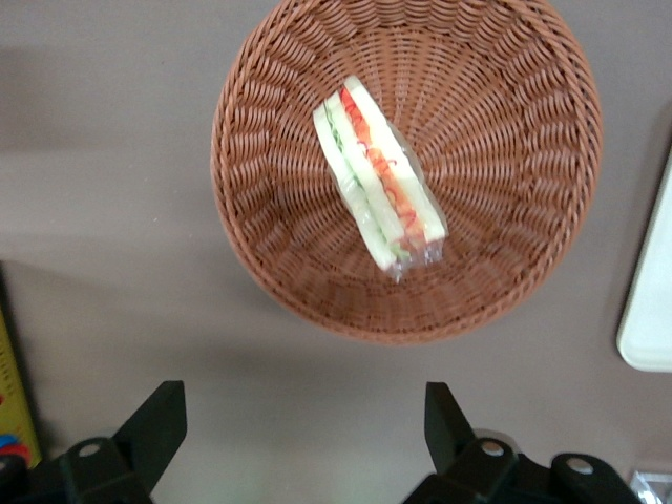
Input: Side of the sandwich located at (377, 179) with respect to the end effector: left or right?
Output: Right
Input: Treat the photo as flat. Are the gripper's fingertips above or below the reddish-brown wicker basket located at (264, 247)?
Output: Below
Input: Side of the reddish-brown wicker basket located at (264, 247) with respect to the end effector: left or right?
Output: Left
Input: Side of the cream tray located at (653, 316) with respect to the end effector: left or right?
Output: Right
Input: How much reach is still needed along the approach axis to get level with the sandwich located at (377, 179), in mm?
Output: About 119 millimetres
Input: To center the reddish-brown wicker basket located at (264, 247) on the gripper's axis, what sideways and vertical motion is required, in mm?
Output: 51 millimetres left, 30 millimetres up
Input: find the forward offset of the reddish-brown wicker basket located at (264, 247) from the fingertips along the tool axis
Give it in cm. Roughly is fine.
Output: About 19 centimetres
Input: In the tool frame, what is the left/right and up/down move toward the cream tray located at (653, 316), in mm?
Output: 320 millimetres right, 43 millimetres down
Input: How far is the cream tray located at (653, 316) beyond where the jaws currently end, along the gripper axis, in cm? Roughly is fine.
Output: About 22 centimetres
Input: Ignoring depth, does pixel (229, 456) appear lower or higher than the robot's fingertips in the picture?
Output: Lower
